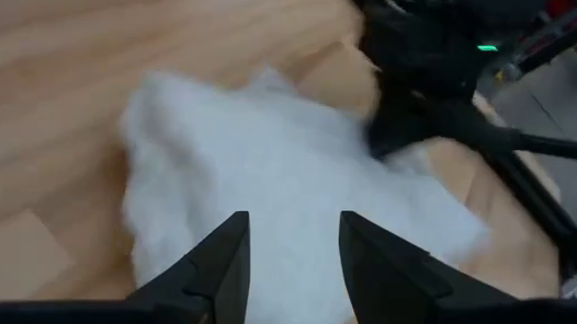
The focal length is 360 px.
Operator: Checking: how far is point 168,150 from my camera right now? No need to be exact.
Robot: It's 23 cm away.
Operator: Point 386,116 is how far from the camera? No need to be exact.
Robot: Estimated at 33 cm.
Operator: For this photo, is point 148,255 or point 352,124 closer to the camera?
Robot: It looks like point 148,255 is nearer.
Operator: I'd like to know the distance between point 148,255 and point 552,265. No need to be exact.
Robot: About 61 cm.
